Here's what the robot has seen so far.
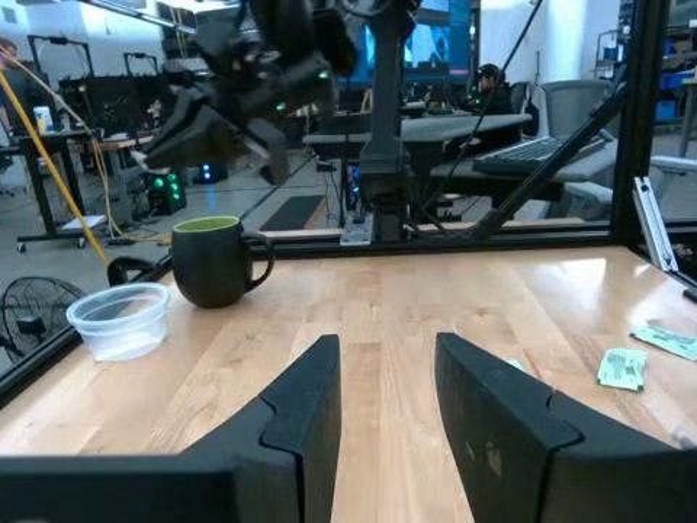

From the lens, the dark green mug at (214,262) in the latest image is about 57.5cm away.
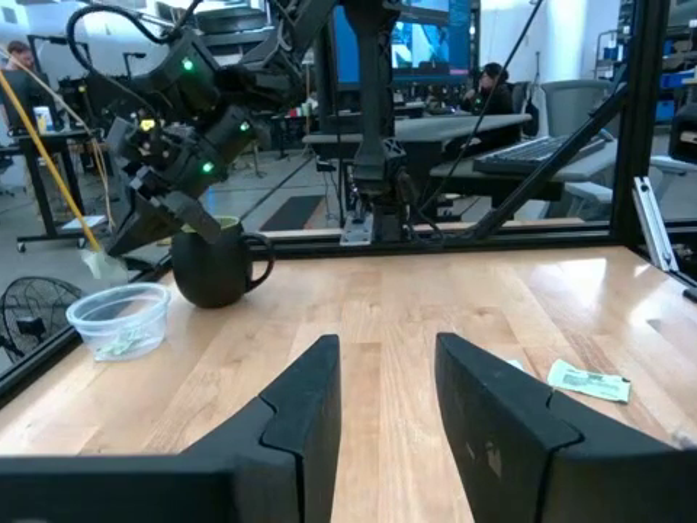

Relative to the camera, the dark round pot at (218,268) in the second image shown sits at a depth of 57.8cm.
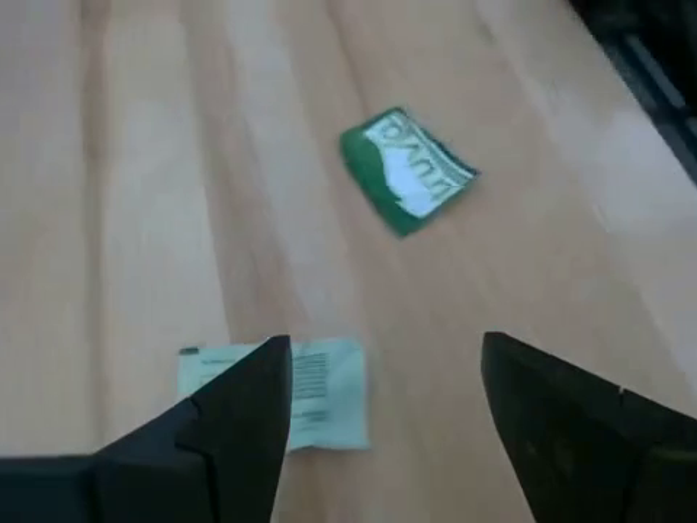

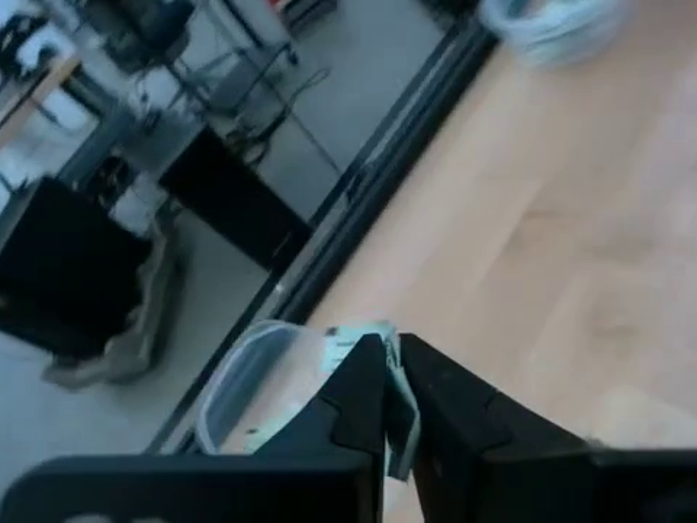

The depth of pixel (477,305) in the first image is 56.2cm.
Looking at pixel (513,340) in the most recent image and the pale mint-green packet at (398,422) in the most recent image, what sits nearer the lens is the pale mint-green packet at (398,422) in the most recent image.
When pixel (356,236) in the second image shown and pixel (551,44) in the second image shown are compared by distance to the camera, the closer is pixel (356,236) in the second image shown.
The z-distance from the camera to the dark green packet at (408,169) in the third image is 18.5cm.
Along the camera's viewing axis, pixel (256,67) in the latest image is 268.3cm out.
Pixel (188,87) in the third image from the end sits 46.2cm from the camera.
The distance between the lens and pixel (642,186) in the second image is 67.7cm.
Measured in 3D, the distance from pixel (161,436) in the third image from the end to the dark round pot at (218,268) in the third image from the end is 24.2cm.
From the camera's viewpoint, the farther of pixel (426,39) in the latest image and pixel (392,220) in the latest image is pixel (426,39) in the latest image.
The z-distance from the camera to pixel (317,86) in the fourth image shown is 245.3cm.
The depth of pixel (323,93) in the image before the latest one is 20.7cm.
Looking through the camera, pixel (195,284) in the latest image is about 205.1cm away.
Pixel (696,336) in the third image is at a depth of 16.1cm.
